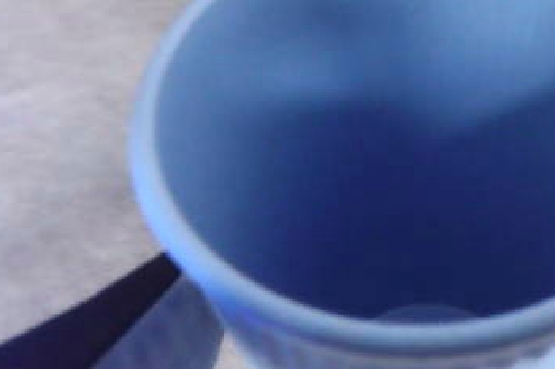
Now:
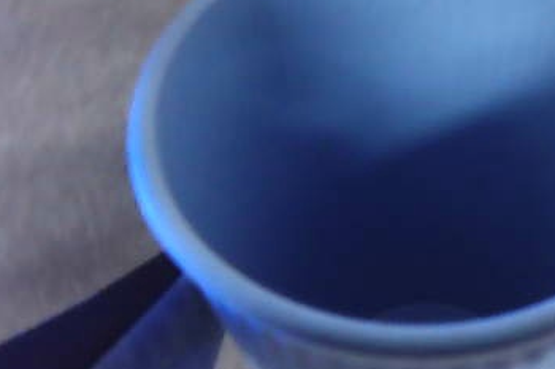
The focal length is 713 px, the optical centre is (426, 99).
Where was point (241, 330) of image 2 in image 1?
on the gripper
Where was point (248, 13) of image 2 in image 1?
moved
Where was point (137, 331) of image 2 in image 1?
on the gripper
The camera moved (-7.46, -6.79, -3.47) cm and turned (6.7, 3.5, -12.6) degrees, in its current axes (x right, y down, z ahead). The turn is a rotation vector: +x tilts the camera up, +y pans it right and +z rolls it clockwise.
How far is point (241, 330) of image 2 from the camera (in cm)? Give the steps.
In image 1: it moves with the camera, so can't triangulate
Depth by eye ≈ 7.8 cm
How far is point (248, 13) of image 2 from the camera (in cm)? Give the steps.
In image 1: it moved, so can't triangulate
Depth by eye ≈ 10.6 cm
